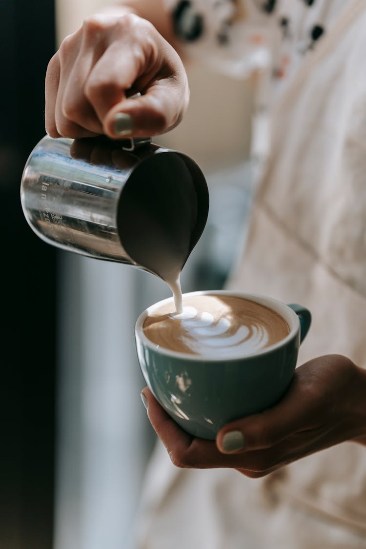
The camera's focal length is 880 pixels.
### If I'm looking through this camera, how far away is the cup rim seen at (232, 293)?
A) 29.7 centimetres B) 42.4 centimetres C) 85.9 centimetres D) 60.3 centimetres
D)

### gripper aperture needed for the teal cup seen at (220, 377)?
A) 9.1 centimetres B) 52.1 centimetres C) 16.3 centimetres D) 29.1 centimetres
A)

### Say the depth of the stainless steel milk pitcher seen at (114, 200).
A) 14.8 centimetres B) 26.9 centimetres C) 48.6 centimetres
C)

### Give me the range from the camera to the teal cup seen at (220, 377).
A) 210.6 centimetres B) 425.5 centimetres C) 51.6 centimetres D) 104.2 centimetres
C)

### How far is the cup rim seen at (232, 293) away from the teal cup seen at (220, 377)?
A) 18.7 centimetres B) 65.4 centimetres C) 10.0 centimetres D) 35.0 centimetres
C)

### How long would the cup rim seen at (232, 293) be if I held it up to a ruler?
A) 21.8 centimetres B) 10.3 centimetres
B)

